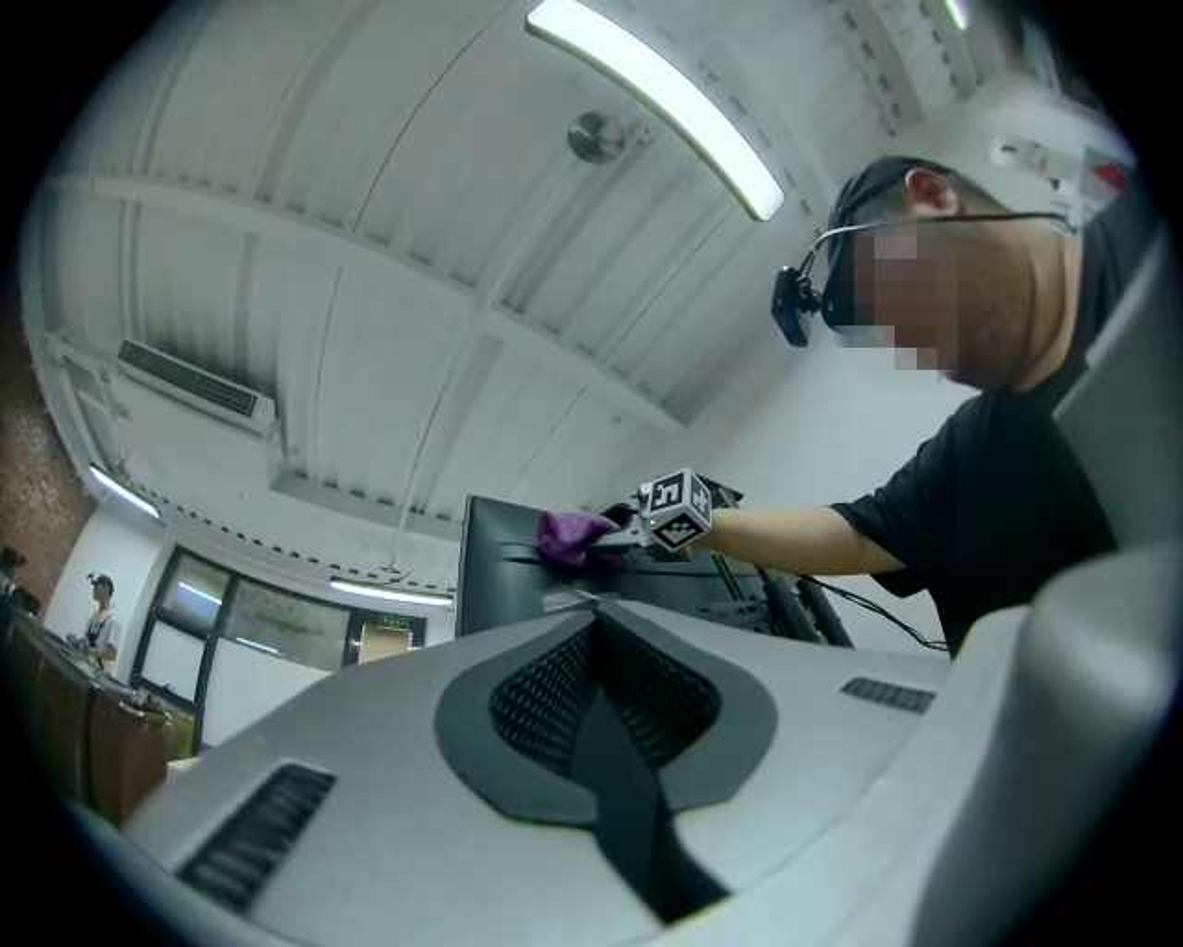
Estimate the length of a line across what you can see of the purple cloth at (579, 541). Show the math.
Actual size ≈ 7.7 cm
Edges: (579, 513), (579, 565)
Apparent size = 565 - 513 = 52 px
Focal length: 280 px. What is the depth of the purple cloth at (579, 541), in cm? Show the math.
Distance from the camera = focal length · actual size / apparent size = 280 · 7.7 / 52 = 41.5 cm
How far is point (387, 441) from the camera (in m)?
1.61
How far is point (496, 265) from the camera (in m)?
1.11
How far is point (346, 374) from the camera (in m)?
1.24
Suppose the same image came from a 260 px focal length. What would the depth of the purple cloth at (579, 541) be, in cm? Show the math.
Distance from the camera = focal length · actual size / apparent size = 260 · 7.7 / 52 = 38.5 cm
